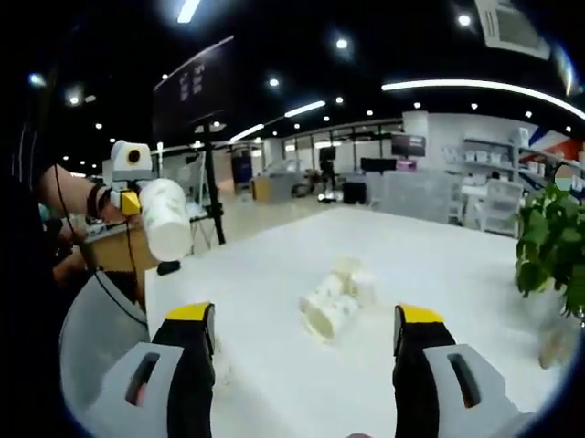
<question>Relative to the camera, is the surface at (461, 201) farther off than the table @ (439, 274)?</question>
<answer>Yes</answer>
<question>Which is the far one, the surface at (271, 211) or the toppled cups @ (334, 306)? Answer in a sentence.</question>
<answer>Between the surface at (271, 211) and the toppled cups @ (334, 306), the one lying at greater depth is the surface at (271, 211).</answer>
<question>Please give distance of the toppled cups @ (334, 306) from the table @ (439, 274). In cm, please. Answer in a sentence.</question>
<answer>The Euclidean distance from the toppled cups @ (334, 306) to the table @ (439, 274) measures 35.7 cm.</answer>
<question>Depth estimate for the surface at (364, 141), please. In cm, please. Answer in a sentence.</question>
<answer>Relative to the camera, the surface at (364, 141) sits at a depth of 543.1 cm.</answer>
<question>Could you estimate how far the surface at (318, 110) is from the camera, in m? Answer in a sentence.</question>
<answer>The surface at (318, 110) lies at roughly 4.921 m from the camera.</answer>
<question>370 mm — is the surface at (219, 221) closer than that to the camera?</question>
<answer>No</answer>
